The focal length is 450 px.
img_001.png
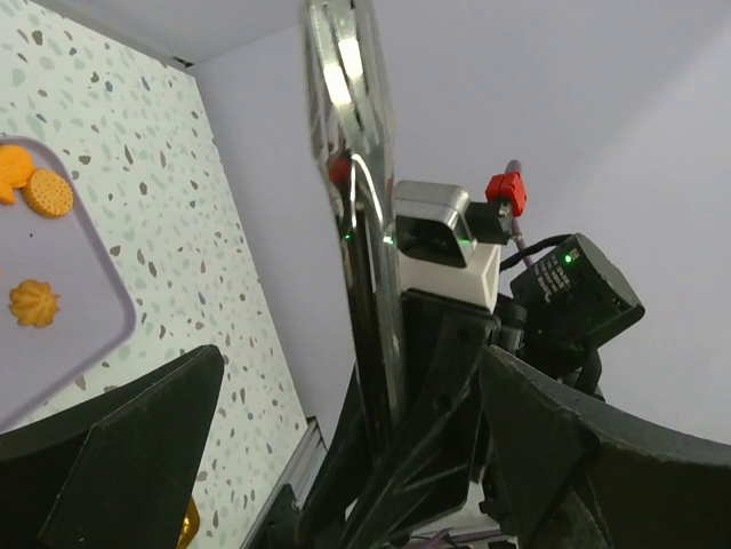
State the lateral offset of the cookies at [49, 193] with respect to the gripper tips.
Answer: 304 mm left
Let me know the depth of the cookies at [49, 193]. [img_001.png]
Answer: 428 mm
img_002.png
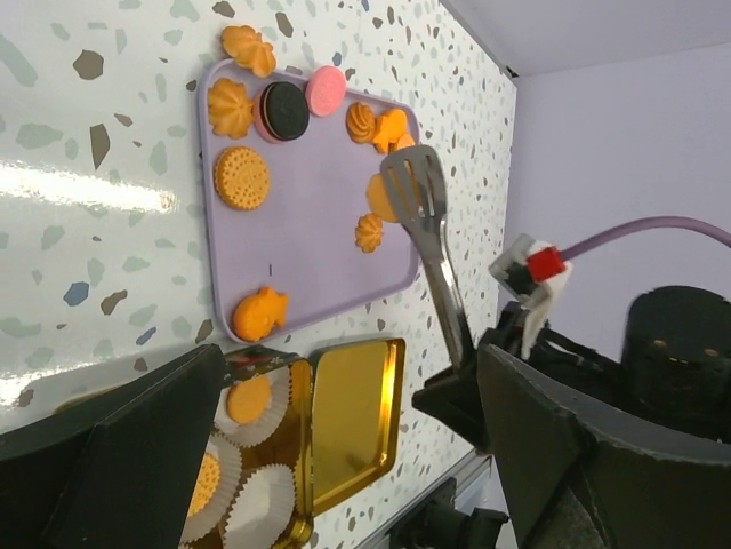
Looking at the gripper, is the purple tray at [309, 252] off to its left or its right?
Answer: left
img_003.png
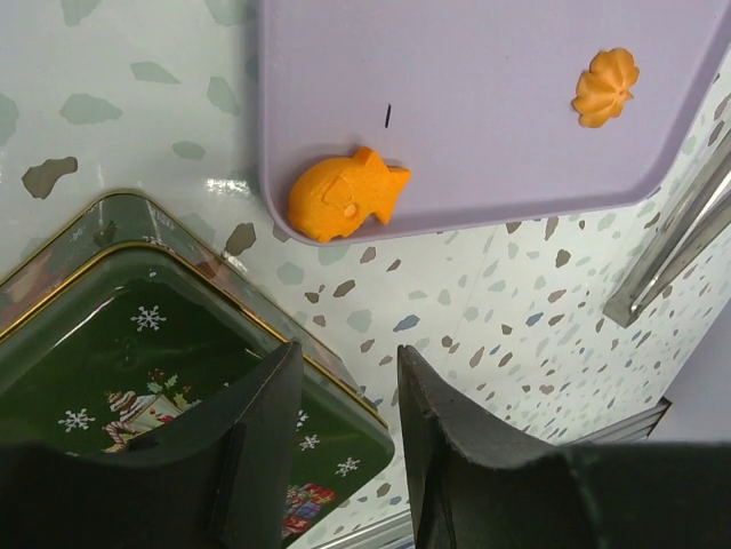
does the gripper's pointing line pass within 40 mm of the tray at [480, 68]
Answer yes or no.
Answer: no
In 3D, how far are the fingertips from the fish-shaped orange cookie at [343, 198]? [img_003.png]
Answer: 71 mm
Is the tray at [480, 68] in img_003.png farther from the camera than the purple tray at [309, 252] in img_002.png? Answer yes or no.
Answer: no
